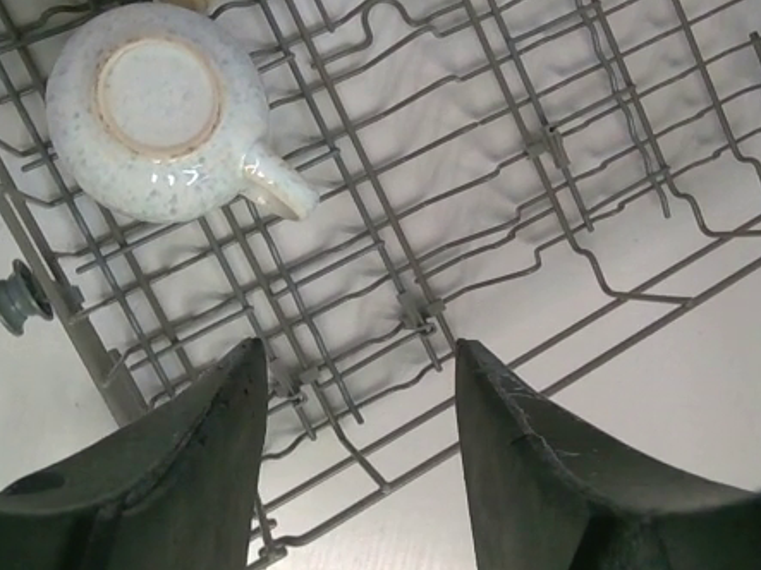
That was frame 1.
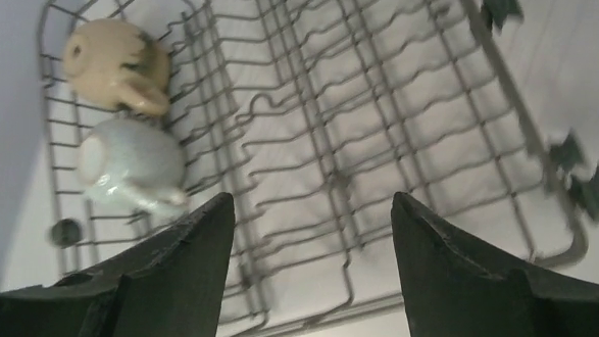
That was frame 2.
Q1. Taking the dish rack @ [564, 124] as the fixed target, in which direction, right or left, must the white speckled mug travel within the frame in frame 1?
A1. right

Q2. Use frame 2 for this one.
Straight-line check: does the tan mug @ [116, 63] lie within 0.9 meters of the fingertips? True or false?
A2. True.

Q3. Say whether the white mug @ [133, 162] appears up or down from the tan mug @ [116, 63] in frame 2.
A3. down

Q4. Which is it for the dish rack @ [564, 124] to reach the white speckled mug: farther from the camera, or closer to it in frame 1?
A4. closer

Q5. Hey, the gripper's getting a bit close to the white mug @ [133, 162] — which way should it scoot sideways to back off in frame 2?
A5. right

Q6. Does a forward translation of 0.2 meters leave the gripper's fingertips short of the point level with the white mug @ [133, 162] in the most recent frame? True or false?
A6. False.

